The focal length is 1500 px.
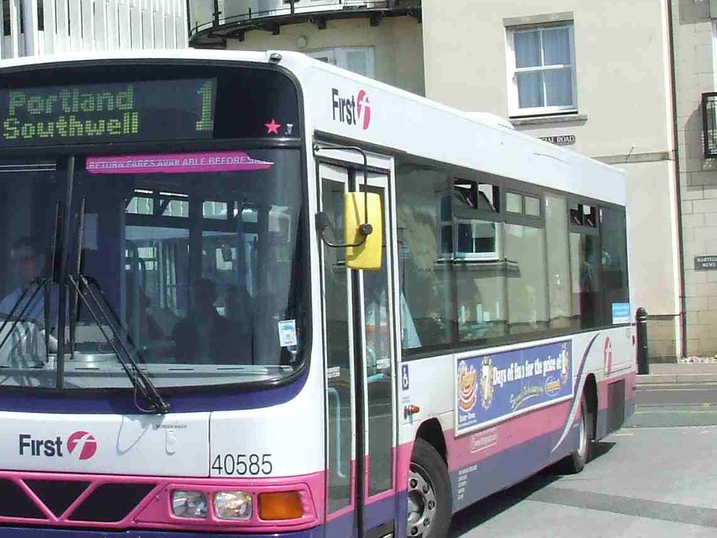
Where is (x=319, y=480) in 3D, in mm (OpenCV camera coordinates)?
(-196, 1068, 7601)

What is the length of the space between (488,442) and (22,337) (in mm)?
4240

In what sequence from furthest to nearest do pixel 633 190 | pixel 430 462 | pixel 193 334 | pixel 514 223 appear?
pixel 633 190 → pixel 514 223 → pixel 430 462 → pixel 193 334

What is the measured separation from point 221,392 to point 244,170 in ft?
3.72

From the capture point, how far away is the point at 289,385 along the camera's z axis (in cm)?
746

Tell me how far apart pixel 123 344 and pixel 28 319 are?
0.55m

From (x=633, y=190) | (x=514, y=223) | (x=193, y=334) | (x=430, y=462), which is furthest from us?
(x=633, y=190)

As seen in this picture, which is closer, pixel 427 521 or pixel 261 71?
pixel 261 71

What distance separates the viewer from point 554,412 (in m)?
12.8

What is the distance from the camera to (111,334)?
296 inches

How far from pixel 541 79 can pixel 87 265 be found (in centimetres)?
2495

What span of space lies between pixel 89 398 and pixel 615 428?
29.2 feet

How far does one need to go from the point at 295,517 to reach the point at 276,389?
0.64 m

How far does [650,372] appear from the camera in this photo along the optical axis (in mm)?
28297

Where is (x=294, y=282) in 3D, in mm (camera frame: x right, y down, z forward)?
(-321, 69, 7568)

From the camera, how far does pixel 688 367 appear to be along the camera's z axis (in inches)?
1143

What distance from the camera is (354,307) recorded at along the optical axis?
8.24 meters

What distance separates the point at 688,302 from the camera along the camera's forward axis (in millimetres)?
30719

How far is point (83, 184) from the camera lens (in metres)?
7.71

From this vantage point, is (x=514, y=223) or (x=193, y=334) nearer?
(x=193, y=334)

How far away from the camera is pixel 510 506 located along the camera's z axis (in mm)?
12584

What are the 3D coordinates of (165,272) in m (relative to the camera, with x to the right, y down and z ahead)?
(-0.98, 0.02, 7.56)
